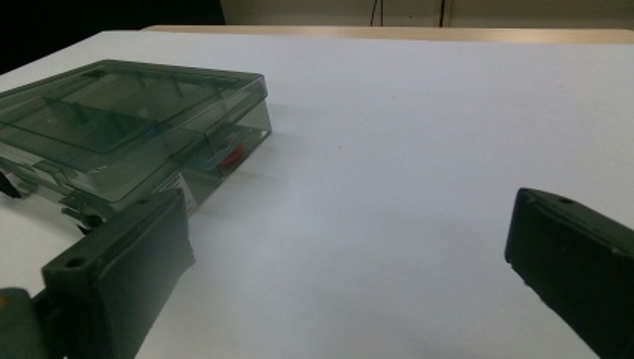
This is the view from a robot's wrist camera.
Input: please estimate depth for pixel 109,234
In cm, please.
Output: Around 6.7 cm.
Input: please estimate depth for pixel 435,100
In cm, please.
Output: Around 26.0 cm.
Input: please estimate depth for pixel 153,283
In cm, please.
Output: Around 7.4 cm.
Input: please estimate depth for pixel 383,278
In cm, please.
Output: Around 15.1 cm.
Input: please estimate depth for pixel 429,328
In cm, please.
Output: Around 13.1 cm.
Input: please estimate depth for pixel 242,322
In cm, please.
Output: Around 14.5 cm.
